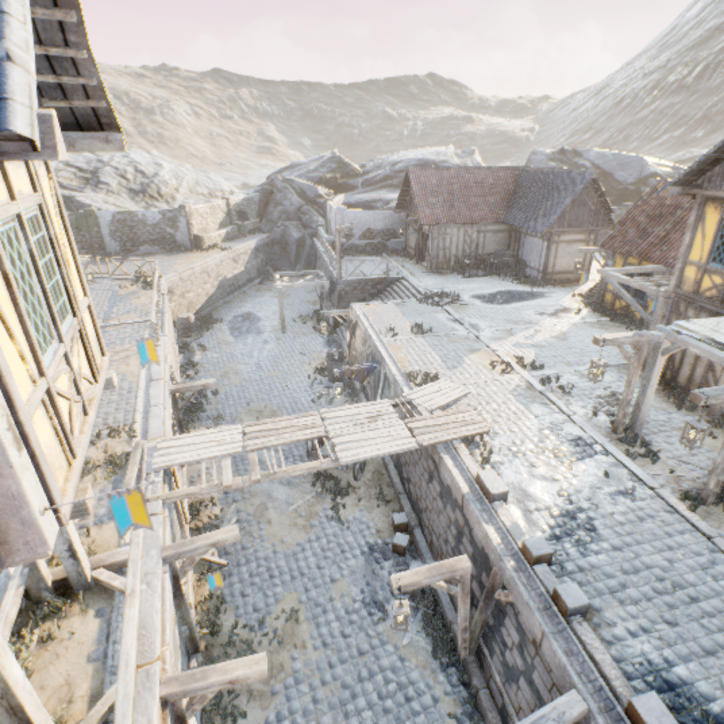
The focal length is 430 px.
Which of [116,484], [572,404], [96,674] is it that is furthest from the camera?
[572,404]

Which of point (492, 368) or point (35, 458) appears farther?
point (492, 368)

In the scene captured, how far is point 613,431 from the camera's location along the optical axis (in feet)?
38.0

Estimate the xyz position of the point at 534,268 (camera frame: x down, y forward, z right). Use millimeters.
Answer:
(-5630, 25181, 10300)

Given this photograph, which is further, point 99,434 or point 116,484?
point 99,434

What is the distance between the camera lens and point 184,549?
8.44 metres

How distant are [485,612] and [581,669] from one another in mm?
2581

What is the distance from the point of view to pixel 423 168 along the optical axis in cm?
2707

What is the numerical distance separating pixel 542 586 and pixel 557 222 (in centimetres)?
2084

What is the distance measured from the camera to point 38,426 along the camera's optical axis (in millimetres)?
3872

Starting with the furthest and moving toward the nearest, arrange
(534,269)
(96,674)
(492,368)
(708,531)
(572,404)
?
(534,269)
(492,368)
(572,404)
(708,531)
(96,674)

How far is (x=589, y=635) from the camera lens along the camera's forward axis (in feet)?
21.9

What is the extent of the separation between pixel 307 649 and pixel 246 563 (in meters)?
3.00

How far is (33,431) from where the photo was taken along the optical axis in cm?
361

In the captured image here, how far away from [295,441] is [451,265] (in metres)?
19.6

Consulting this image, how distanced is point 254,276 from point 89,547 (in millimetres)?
30162

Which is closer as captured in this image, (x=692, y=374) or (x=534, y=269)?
(x=692, y=374)

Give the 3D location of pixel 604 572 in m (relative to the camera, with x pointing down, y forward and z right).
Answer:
(3.86, 7.82, 4.49)

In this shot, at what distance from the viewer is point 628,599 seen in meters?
7.34

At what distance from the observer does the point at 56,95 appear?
557 centimetres

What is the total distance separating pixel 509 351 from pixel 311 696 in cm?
1235

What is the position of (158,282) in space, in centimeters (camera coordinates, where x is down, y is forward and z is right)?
(-411, 2273, -1040)

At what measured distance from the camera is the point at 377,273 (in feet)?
88.5
